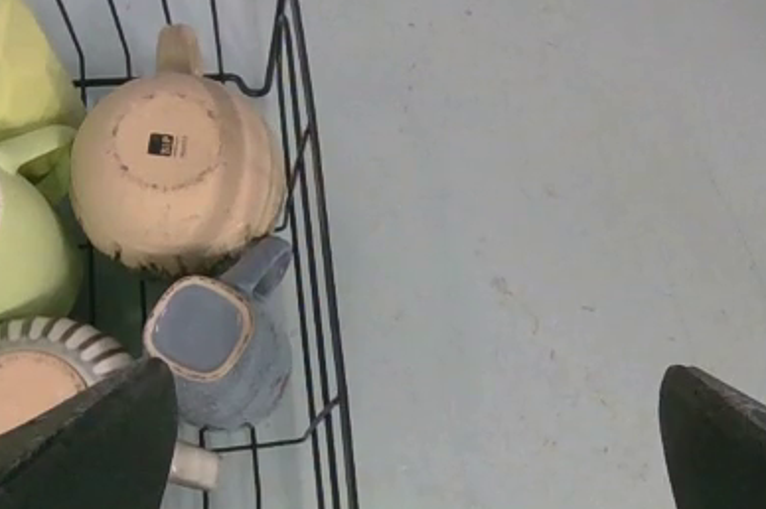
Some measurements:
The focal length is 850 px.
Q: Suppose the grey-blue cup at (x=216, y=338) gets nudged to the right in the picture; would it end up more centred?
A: Yes
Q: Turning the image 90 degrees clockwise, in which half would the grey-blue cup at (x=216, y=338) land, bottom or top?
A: Top
